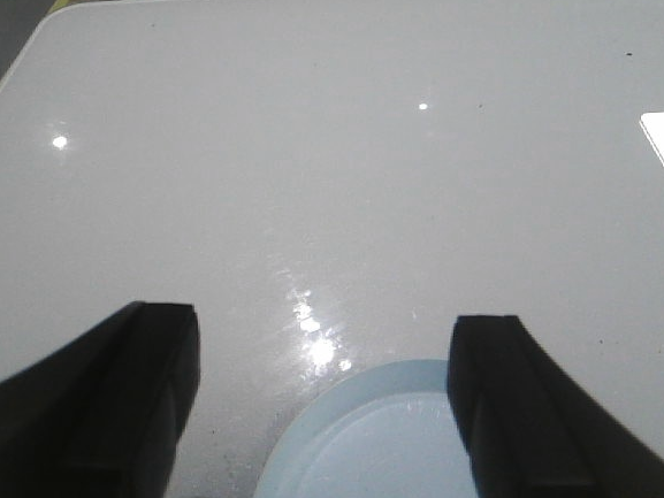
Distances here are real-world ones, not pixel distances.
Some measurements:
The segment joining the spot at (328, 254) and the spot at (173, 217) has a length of 129 millimetres.
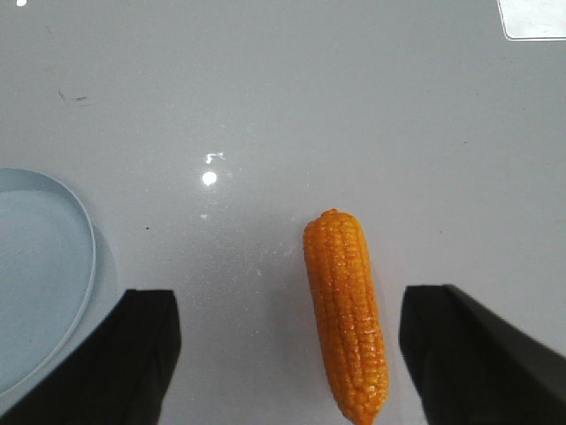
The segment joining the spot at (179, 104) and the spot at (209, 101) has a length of 27 millimetres.
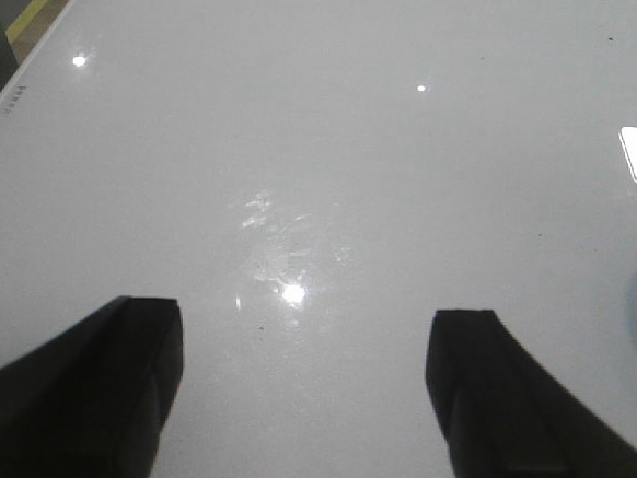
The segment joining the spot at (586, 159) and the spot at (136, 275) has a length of 401 millimetres.
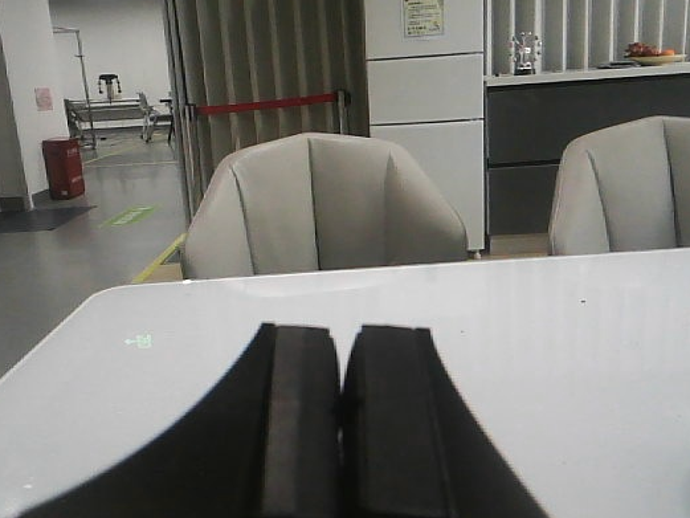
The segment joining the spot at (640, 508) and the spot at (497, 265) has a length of 499 millimetres.
